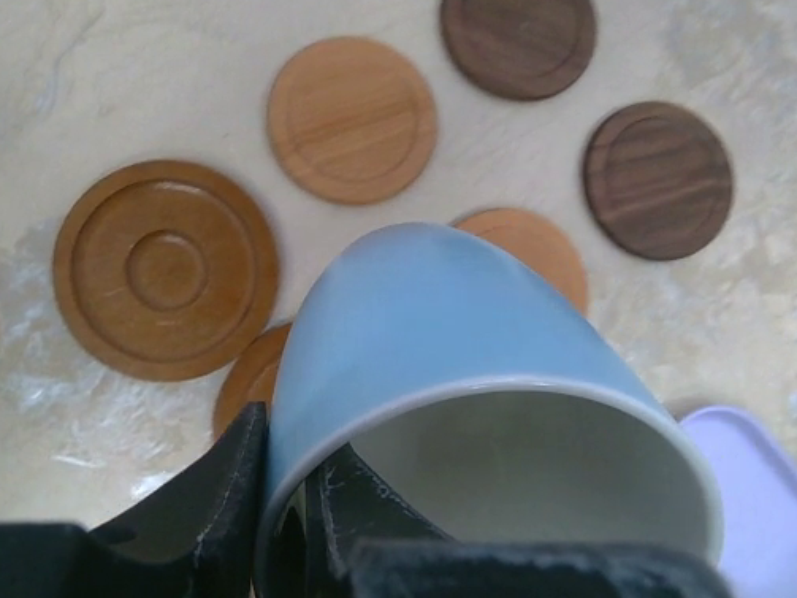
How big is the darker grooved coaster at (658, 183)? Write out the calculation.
Actual size ≈ 8.9 cm
Edge pixels: (658, 103), (658, 259)
Size in the image = 259 − 103 = 156 px
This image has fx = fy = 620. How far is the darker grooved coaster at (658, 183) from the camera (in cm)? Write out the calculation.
Depth = focal length × actual size / size in the image = 620 × 8.9 / 156 = 35.4 cm
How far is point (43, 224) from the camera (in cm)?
30.6
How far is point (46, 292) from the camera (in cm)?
30.4
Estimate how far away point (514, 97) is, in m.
0.34
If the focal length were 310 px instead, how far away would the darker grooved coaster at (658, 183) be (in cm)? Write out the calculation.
Depth = focal length × actual size / size in the image = 310 × 8.9 / 156 = 17.7 cm
